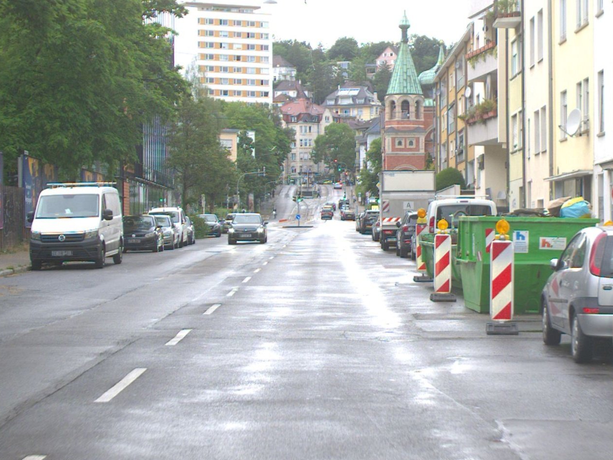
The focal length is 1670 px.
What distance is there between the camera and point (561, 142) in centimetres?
5467

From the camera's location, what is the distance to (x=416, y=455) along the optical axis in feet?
35.8

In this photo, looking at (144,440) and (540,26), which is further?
(540,26)

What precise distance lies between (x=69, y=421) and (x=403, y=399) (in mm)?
3040

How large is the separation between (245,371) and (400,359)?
86.8 inches

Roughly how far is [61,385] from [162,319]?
26.0ft

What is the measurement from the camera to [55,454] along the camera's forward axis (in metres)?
10.7

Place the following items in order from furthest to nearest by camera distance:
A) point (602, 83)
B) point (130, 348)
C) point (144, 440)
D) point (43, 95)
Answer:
point (43, 95), point (602, 83), point (130, 348), point (144, 440)

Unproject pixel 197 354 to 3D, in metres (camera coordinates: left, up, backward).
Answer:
(1.13, -1.29, -17.44)

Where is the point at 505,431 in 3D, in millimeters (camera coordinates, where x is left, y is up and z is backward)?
(-1438, -1445, -12069)

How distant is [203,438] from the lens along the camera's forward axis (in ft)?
37.7

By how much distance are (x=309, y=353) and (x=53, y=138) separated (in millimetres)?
46729

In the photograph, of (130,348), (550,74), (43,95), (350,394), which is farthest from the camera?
(43,95)

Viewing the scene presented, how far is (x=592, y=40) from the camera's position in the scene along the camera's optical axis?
4971 centimetres

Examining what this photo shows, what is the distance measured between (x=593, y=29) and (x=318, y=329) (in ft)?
100

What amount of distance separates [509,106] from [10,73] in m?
21.6

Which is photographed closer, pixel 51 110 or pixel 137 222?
pixel 137 222

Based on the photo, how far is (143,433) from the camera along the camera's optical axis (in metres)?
11.7

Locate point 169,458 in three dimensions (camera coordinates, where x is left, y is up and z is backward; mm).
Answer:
(862, -1429, -10525)

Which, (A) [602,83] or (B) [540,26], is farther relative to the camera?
(B) [540,26]

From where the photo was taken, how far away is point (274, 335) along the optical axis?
2004 cm

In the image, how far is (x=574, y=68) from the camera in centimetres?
5320

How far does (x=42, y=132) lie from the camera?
63.1m
